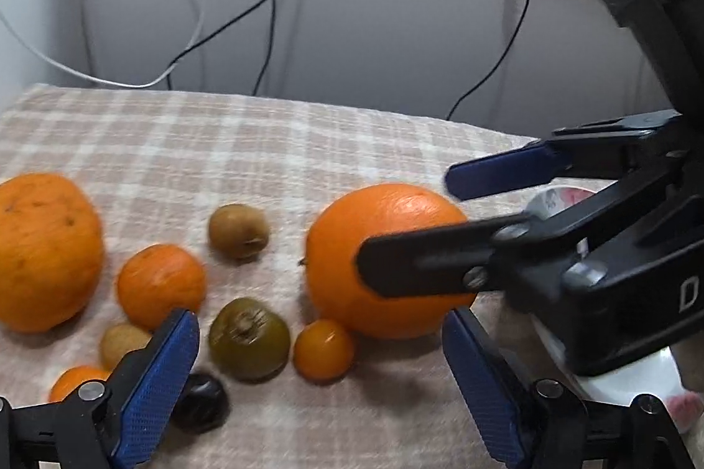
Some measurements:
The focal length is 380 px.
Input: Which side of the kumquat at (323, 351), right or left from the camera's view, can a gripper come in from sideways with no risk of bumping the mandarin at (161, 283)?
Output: Right.
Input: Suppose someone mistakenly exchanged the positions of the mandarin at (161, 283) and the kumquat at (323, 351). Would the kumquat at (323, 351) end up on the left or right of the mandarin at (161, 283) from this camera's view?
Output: Left.
